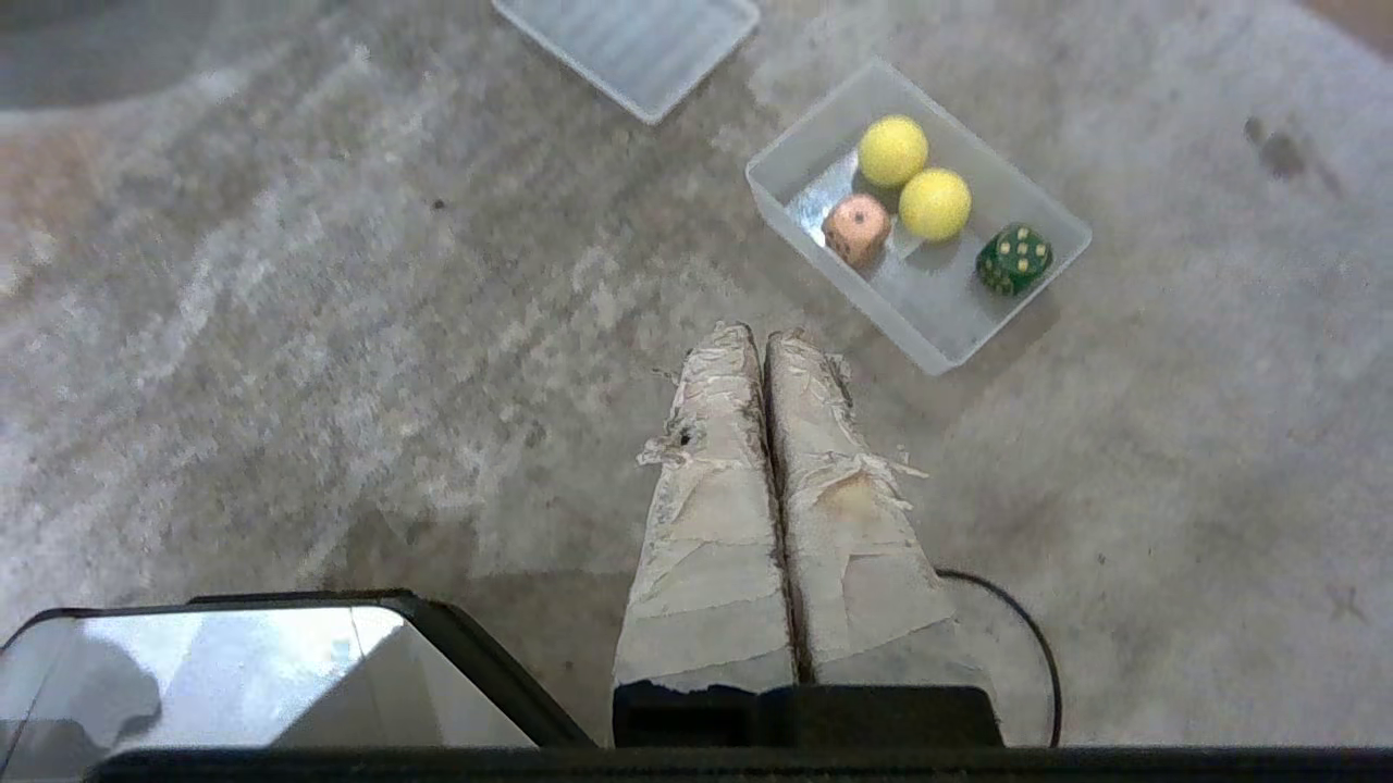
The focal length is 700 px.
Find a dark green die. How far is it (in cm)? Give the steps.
Pixel: (1012, 258)
Endpoints: (991, 238), (1036, 283)
Span in the image = √((1036 - 991)² + (283 - 238)²) = 64 px
Actual span ≈ 5.8 cm
Distance from the camera = focal length · actual span / span in the image = 700 · 5.8 / 64 = 63.4 cm
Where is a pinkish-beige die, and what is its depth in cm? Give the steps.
Pixel: (855, 230)
Endpoints: (838, 253), (881, 204)
Span in the image = √((881 - 838)² + (253 - 204)²) = 65 px
Actual span ≈ 6.0 cm
Distance from the camera = focal length · actual span / span in the image = 700 · 6.0 / 65 = 64.6 cm
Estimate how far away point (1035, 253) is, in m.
0.63
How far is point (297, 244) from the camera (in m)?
0.77
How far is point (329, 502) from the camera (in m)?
0.70
